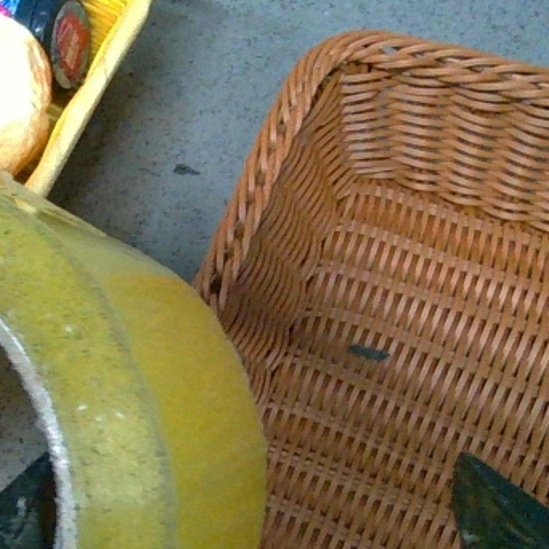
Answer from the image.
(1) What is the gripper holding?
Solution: It seems to have a large, yellow, curved object like a roll of tape at its fingers, though the grip itself isn't fully visible.
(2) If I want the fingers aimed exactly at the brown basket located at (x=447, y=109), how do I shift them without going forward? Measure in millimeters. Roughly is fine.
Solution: right 98 and up 15
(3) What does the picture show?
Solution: A yellow ring-shaped object like a roll of tape is seen close up beside an empty brown wicker basket, with part of a yellow container holding items in the top left corner.
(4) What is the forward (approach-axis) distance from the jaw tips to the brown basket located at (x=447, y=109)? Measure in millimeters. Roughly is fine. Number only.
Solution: 199
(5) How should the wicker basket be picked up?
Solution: Grip its thick woven rim.
